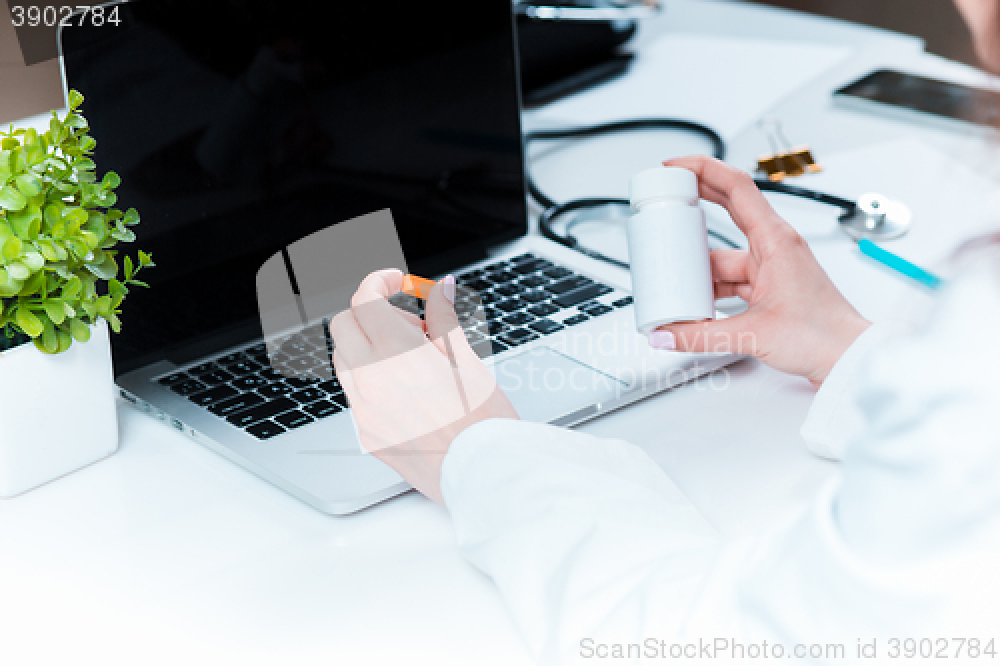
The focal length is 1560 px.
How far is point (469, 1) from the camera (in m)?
0.981
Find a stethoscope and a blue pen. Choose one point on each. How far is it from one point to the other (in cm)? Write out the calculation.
Stethoscope: at (853, 215), depth: about 103.6 cm
Blue pen: at (899, 265), depth: about 97.9 cm
Offset in the image plane: about 3.9 cm
Depth offset = 103.6 - 97.9 = 5.7 cm
Total distance = sqrt(offset in the image plane^2 + depth offset^2) = sqrt(3.9^2 + 5.7^2) = 6.9 cm
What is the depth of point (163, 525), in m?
0.772
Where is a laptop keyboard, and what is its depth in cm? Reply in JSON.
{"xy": [307, 351], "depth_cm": 88.1}
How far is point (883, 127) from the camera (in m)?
1.204
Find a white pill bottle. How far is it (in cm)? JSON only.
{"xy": [669, 251], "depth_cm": 81.2}
